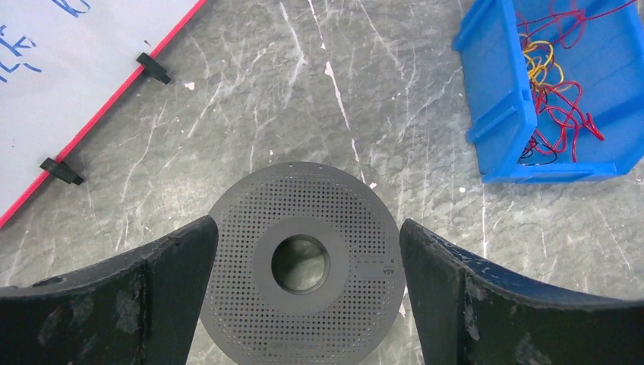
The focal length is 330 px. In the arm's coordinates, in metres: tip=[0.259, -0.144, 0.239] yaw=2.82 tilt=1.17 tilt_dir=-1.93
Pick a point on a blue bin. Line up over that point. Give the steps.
Blue bin: at (602, 62)
Where the gripper would land: (297, 255)
Gap right in the picture ≈ 0.347 m
Gap up in the picture ≈ 0.224 m
Picture right, in the arm's axes = (cos(yaw), sin(yaw)) = (cos(2.82), sin(2.82)) = (-0.949, 0.316)
Picture up, in the arm's axes = (-sin(yaw), cos(yaw)) = (-0.316, -0.949)
Move = gap right × picture right + gap up × picture up = 0.347 × (-0.949, 0.316) + 0.224 × (-0.316, -0.949) = (-0.400, -0.103) m
Target = tip + move = (0.259, -0.144) + (-0.400, -0.103) = (-0.141, -0.247) m
Length of the move = √((-0.400)² + (-0.103)²) = 0.413 m
Lined up before moving (within 0.02 m)? 0.413 ≥ 0.02, so no
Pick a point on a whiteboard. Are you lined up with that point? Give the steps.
Whiteboard: at (74, 42)
Where the gripper would land: (297, 255)
Gap right in the picture ≈ -0.234 m
Gap up in the picture ≈ 0.202 m
Picture right, in the arm's axes = (cos(yaw), sin(yaw)) = (cos(2.82), sin(2.82)) = (-0.949, 0.316)
Picture up, in the arm's axes = (-sin(yaw), cos(yaw)) = (-0.316, -0.949)
Move = gap right × picture right + gap up × picture up = -0.234 × (-0.949, 0.316) + 0.202 × (-0.316, -0.949) = (0.158, -0.266) m
Target = tip + move = (0.259, -0.144) + (0.158, -0.266) = (0.417, -0.410) m
Length of the move = √(0.158² + (-0.266)²) = 0.309 m
Lined up (within 0.02 m)? 0.309 ≥ 0.02, so no
